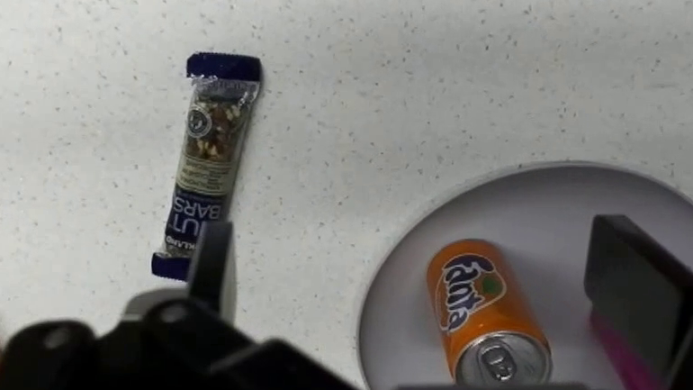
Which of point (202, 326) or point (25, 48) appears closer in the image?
point (202, 326)

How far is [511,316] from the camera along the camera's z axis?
38.1cm

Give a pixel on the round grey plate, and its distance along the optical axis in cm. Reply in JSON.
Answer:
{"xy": [517, 209], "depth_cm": 45.2}

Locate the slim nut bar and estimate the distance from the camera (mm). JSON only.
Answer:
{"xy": [210, 152], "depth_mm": 407}

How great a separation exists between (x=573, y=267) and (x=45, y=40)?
14.89 inches

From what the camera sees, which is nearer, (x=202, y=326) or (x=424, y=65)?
(x=202, y=326)

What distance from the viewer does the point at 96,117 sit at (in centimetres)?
40.7

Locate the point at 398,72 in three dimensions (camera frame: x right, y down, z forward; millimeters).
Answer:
(31, -75, 409)

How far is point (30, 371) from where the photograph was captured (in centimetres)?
9.7

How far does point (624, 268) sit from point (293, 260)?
12.79 inches

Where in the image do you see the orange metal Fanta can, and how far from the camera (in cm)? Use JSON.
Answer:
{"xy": [478, 295], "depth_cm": 40.0}

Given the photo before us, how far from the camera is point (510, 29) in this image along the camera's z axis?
402 millimetres

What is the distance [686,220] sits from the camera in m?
0.463

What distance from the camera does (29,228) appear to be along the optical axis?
17.24 inches

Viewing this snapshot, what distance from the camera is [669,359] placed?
137 millimetres

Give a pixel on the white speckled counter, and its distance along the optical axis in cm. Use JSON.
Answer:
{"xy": [22, 35], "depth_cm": 38.3}

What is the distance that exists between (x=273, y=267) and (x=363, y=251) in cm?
6.4

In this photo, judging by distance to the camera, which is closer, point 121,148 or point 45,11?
point 45,11

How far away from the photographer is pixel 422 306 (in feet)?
1.577

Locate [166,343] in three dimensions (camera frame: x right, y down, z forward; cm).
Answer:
(-2.9, 2.4, 10.6)

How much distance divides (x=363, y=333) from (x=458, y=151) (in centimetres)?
15.2
